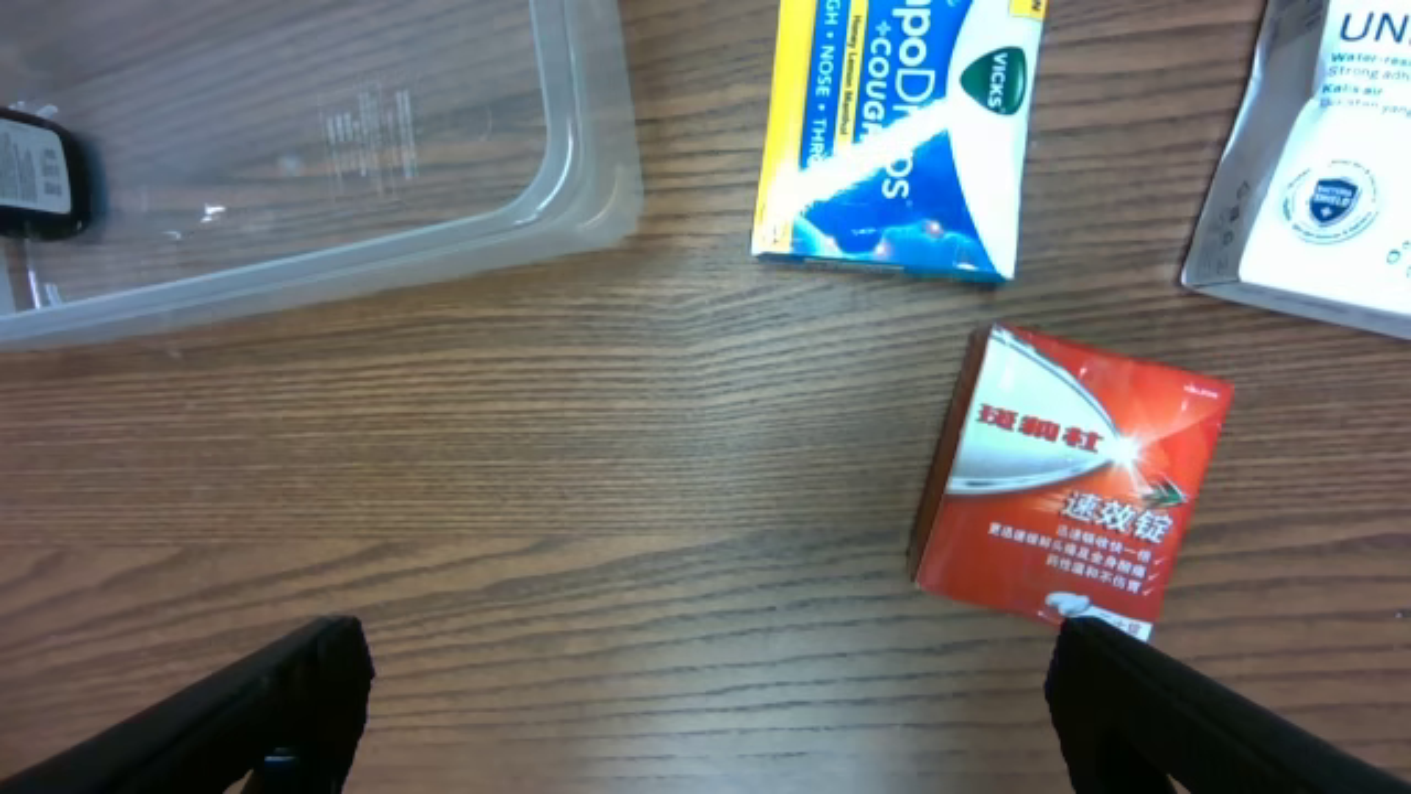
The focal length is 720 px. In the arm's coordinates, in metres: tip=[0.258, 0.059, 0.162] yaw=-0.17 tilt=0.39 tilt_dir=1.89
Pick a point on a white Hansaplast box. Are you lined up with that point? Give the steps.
White Hansaplast box: at (1301, 245)
Where the gripper would land: (789, 450)
Gap right in the picture ≈ 0.141 m
Gap up in the picture ≈ 0.068 m
Picture right, in the arm's axes = (cos(yaw), sin(yaw)) = (cos(-0.17), sin(-0.17)) = (0.986, -0.169)
Picture up, in the arm's axes = (-sin(yaw), cos(yaw)) = (0.169, 0.986)
Move = gap right × picture right + gap up × picture up = 0.141 × (0.986, -0.169) + 0.068 × (0.169, 0.986) = (0.151, 0.043) m
Target = tip + move = (0.258, 0.059) + (0.151, 0.043) = (0.409, 0.102) m
Distance to move = √(0.151² + 0.043²) = 0.157 m
Lined up (within 0.02 m)? 0.157 ≥ 0.02, so no
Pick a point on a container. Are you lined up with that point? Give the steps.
Container: at (349, 146)
Where the gripper would land: (789, 450)
Gap right in the picture ≈ -0.182 m
Gap up in the picture ≈ 0.118 m
Picture right, in the arm's axes = (cos(yaw), sin(yaw)) = (cos(-0.17), sin(-0.17)) = (0.986, -0.169)
Picture up, in the arm's axes = (-sin(yaw), cos(yaw)) = (0.169, 0.986)
Move = gap right × picture right + gap up × picture up = -0.182 × (0.986, -0.169) + 0.118 × (0.169, 0.986) = (-0.160, 0.147) m
Target = tip + move = (0.258, 0.059) + (-0.160, 0.147) = (0.098, 0.206) m
Distance to move = √((-0.160)² + 0.147²) = 0.217 m
Lined up (within 0.02 m)? 0.217 ≥ 0.02, so no
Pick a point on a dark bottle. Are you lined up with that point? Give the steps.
Dark bottle: at (47, 179)
Where the gripper would land: (789, 450)
Gap right in the picture ≈ -0.310 m
Gap up in the picture ≈ 0.105 m
Picture right, in the arm's axes = (cos(yaw), sin(yaw)) = (cos(-0.17), sin(-0.17)) = (0.986, -0.169)
Picture up, in the arm's axes = (-sin(yaw), cos(yaw)) = (0.169, 0.986)
Move = gap right × picture right + gap up × picture up = -0.310 × (0.986, -0.169) + 0.105 × (0.169, 0.986) = (-0.288, 0.156) m
Target = tip + move = (0.258, 0.059) + (-0.288, 0.156) = (-0.030, 0.215) m
Distance to move = √((-0.288)² + 0.156²) = 0.328 m
Lined up (within 0.02 m)? 0.328 ≥ 0.02, so no
